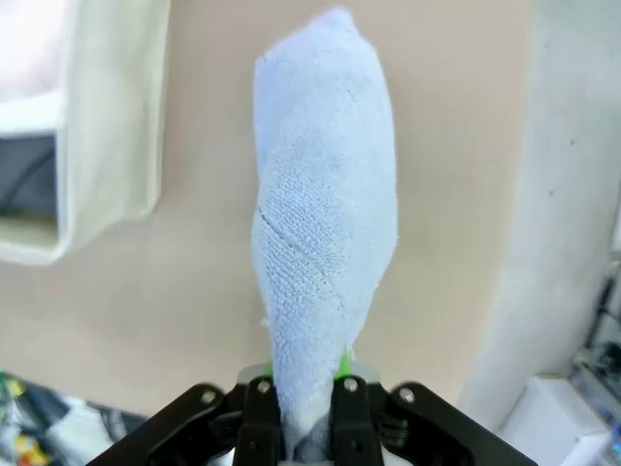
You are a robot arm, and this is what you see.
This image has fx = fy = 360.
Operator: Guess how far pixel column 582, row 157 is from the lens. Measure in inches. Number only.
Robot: 48.0
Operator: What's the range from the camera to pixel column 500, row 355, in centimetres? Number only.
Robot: 146.2
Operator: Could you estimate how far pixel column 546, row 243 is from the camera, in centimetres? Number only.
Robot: 131.8
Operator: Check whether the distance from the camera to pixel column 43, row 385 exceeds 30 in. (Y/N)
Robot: N.
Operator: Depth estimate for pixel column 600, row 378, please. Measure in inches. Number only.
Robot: 49.1
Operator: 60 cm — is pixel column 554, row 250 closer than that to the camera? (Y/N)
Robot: N.
